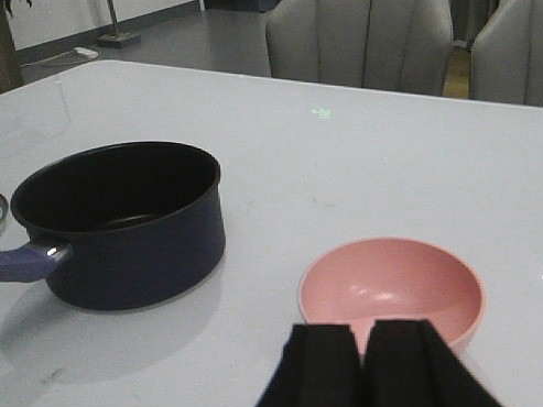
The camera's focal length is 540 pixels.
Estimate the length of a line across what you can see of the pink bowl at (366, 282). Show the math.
Actual size ≈ 13.1 cm
Edge pixels: (299, 295), (484, 295)
Apparent size = 484 - 299 = 185 px
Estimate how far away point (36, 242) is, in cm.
40.8
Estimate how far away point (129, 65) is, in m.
1.088
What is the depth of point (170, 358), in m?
0.414
